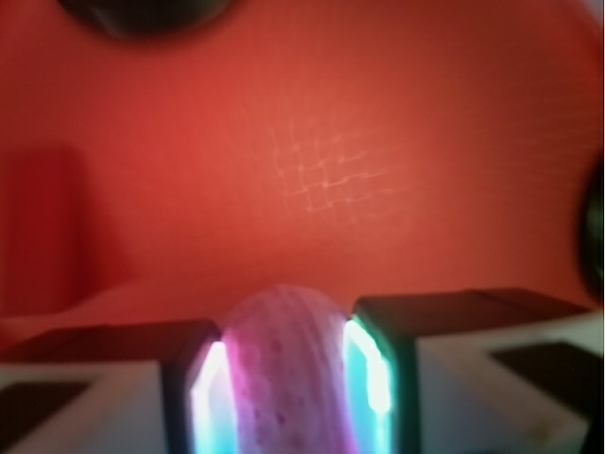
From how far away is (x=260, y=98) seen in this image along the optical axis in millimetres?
122

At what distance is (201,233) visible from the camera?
0.13 meters

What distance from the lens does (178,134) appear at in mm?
121

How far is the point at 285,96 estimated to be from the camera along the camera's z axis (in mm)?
122
